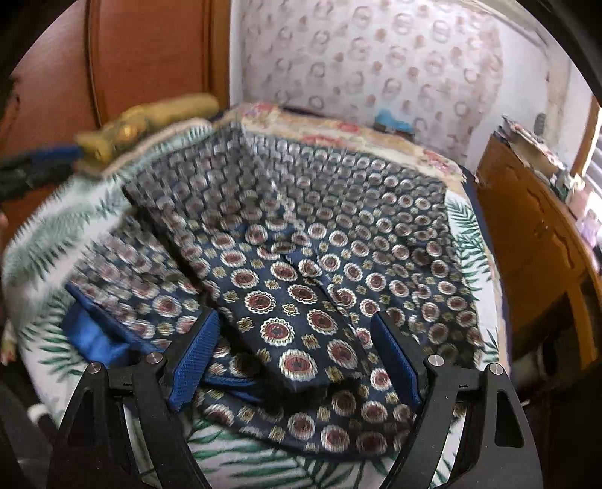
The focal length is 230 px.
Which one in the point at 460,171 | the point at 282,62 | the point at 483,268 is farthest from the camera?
the point at 282,62

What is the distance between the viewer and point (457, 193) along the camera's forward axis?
0.848 m

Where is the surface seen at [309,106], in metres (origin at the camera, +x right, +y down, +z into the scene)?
(0.122, -1.248, 1.751)

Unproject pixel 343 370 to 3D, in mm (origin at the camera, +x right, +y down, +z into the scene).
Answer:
(25, 63, 107)

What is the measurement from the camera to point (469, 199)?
0.832m

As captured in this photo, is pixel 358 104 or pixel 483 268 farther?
pixel 358 104

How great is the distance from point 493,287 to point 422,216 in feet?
0.373

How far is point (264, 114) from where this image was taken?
3.850 ft

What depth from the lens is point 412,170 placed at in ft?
0.842

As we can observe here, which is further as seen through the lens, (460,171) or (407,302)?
(460,171)

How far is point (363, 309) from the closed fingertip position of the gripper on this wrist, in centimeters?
5.2

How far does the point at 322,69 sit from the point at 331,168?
1832 mm

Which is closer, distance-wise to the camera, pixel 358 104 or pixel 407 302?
pixel 407 302

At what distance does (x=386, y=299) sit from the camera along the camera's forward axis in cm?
15.9

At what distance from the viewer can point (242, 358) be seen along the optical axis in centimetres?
11.8

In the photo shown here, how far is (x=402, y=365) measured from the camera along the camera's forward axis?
73 millimetres

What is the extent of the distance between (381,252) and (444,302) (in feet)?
0.231

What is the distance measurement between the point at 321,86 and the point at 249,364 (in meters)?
2.063

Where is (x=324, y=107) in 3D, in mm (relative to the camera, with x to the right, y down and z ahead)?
(245, -1219, 1714)

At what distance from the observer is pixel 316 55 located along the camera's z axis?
139.6 cm

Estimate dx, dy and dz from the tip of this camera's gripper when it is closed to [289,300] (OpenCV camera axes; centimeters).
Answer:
(-0.4, -0.6, 0.8)

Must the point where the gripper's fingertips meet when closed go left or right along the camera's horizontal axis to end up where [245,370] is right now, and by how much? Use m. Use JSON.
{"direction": "left", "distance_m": 0.028}

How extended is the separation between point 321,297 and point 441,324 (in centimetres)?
9.3

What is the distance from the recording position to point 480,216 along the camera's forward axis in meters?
0.758

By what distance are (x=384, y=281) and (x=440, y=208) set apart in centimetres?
13.1

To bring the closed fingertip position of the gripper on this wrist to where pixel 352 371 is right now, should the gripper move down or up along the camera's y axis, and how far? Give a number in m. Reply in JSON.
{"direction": "down", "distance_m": 0.028}

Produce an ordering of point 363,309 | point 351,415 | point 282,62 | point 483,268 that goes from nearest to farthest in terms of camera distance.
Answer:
point 351,415 < point 363,309 < point 483,268 < point 282,62
